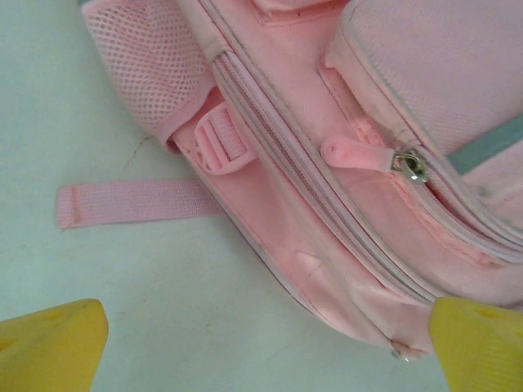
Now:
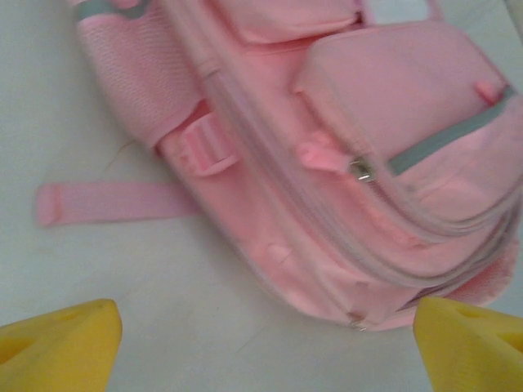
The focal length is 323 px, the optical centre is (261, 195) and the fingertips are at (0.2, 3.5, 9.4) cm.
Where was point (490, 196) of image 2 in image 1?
out of view
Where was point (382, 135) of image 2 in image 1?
[444, 116]
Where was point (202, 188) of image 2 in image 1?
[220, 187]
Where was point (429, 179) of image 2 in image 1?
[512, 178]
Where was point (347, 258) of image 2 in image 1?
[387, 277]
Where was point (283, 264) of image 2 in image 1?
[313, 275]
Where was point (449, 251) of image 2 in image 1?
out of view
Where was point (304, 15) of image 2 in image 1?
out of view
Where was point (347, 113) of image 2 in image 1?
[389, 92]
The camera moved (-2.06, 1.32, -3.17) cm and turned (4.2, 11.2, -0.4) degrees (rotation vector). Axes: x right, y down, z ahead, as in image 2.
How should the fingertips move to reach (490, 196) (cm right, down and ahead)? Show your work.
In image 1: out of view, so can't triangulate
Depth ≈ 20.6 cm
Right of the camera ≈ 14.8 cm
Down from the camera ≈ 0.1 cm
Offset = (right, down, depth) - fingertips = (14.8, 0.1, 20.6) - (0.2, 3.5, 9.4) = (14.6, -3.4, 11.2) cm
Between the fingers? no
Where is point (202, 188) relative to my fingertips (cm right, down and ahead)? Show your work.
In image 1: (220, 187)
Lens distortion: small
Without the rotation = (220, 187) rotated by (-4.2, -11.2, 0.4) degrees = (153, 210)
Parallax in x = 153 - 202 = -49 px
Pixels from centre = 153 - 261 = -108 px
Depth = (focal length × move right - pixels from centre × move ahead) / parallax = (323 × (-2.06) - (-108) × (-3.17)) / (-49) = (-665.38 - 342.36) / (-49) = -1007.74 / (-49) = 20.6 cm
Right of the camera = (x - centre x) × depth / focal length = (202 - 261) × 20.6 / 323 = -3.8 cm
Down from the camera = (y - centre y) × depth / focal length = (188 - 195) × 20.6 / 323 = -0.4 cm
Offset = (right, down, depth) - fingertips = (-3.8, -0.4, 20.6) - (0.2, 3.5, 9.4) = (-4.0, -3.9, 11.2) cm
Between the fingers? no
